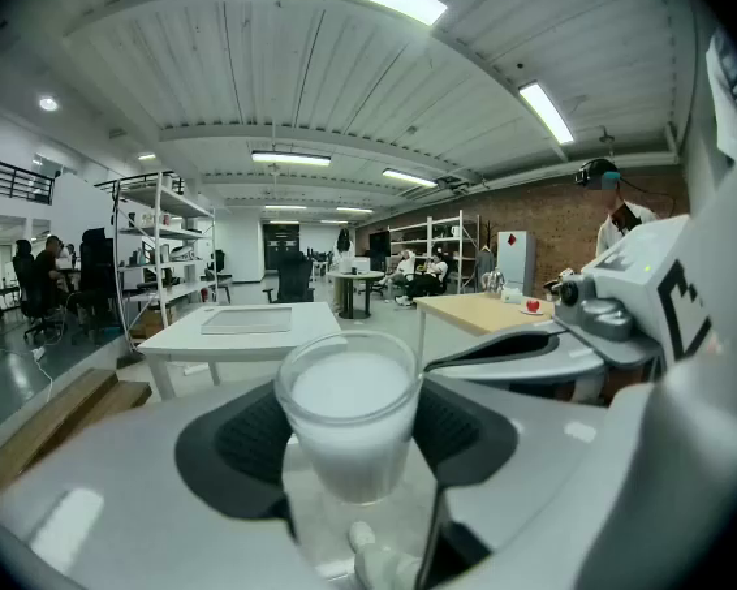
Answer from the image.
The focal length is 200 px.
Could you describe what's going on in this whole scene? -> This is a wide fisheye view of a large indoor workspace with white tables, metal shelving, a brick wall and long ceiling lights. In the foreground a gripper has a clear cup with white liquid between its jaws. Several people are sitting or standing around the room, including one on the right wearing a headset.
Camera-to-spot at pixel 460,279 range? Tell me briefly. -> About 3.68 meters from the camera.
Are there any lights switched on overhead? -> Yes, several are on.
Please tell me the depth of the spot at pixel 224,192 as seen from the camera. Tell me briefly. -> Approximately 3.96 meters.
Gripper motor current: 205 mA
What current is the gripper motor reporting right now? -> 205 mA
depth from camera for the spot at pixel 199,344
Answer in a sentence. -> The spot at pixel 199,344 sits about 0.52 meters away.
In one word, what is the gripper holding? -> Cup
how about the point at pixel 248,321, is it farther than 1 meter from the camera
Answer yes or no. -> no
